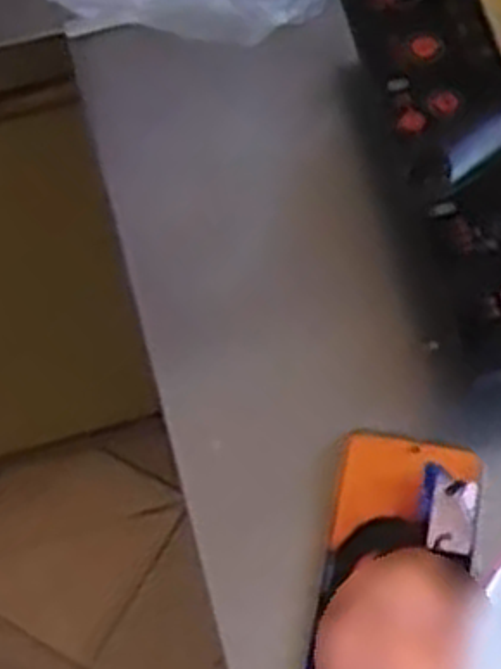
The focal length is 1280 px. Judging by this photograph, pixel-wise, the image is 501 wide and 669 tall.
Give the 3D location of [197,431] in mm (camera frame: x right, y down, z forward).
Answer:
(-28, 50, 692)

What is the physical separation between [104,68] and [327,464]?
31.3cm

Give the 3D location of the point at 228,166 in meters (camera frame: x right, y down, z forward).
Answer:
(-0.014, -0.107, 0.808)

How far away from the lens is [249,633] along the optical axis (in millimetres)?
649

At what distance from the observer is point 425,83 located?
27.95 inches

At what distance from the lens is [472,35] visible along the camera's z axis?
724 mm

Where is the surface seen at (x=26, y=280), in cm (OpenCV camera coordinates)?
(-20.5, -5.1, 118.5)

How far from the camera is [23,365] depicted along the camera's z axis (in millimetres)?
1292

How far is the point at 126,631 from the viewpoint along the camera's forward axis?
1.367 metres

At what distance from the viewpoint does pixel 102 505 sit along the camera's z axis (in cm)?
142.6

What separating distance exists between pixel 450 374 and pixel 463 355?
0.013 metres

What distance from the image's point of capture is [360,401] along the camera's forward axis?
0.689 meters

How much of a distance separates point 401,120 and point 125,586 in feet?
2.853

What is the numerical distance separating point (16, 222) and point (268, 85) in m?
0.374

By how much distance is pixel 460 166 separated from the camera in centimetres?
54.7

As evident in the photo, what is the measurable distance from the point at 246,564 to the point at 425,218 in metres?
0.202

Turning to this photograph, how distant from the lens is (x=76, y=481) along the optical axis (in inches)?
55.67
